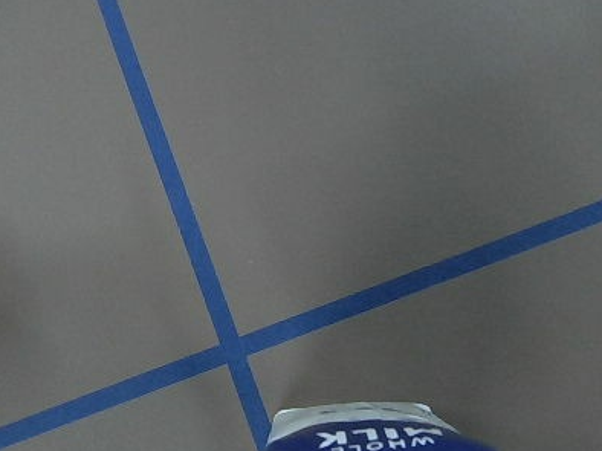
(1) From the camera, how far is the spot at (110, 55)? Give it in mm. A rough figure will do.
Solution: 374
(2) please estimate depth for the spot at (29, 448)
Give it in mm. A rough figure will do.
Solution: 340
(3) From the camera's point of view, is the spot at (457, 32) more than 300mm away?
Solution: yep
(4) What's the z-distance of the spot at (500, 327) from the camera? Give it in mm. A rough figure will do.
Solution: 347
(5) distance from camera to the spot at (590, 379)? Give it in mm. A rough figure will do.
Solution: 343
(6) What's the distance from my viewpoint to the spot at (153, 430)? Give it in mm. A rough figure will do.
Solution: 341
